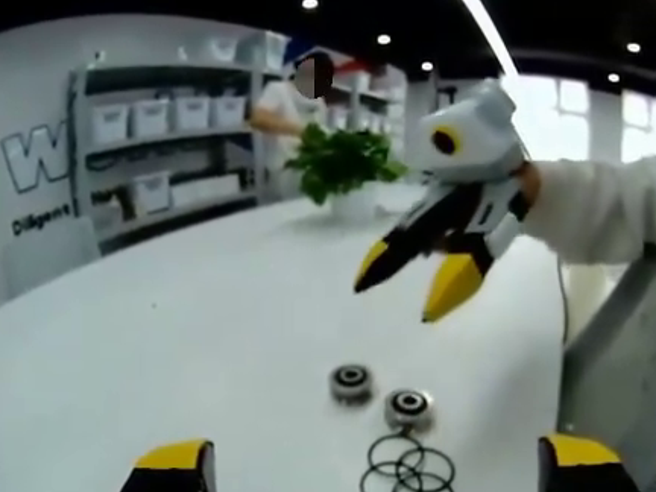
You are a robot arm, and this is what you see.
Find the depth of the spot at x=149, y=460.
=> Somewhere near 7.5 centimetres.
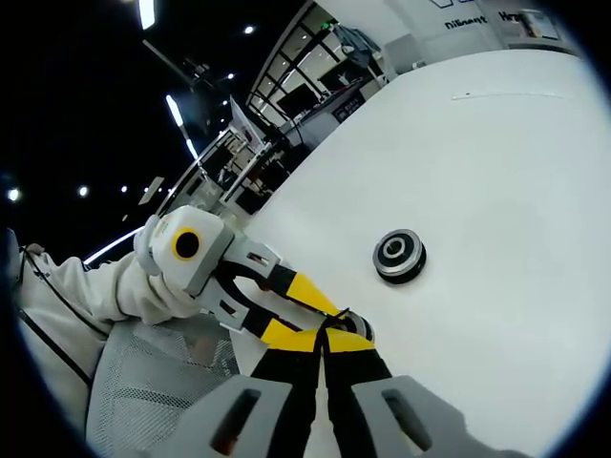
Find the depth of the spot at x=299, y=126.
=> Somewhere near 218.5 centimetres.
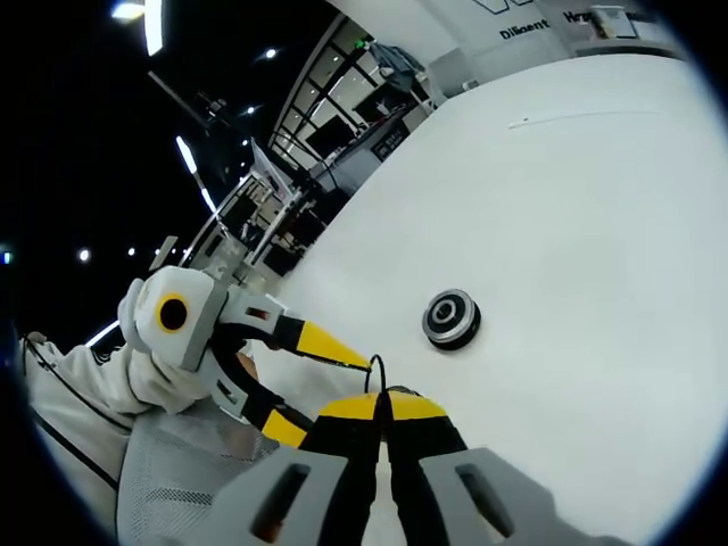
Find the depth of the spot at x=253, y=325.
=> Somewhere near 15.0 centimetres.
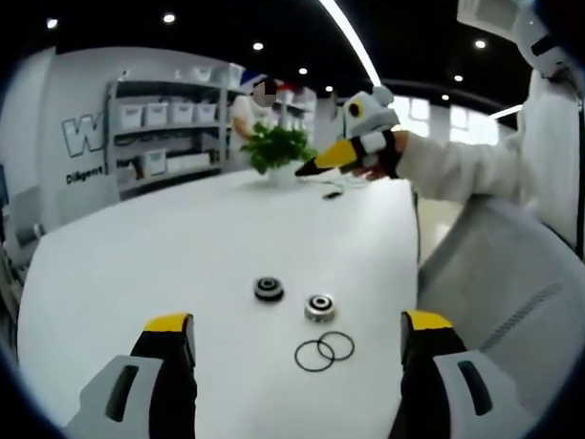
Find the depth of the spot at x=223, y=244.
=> Somewhere near 42.5 centimetres.
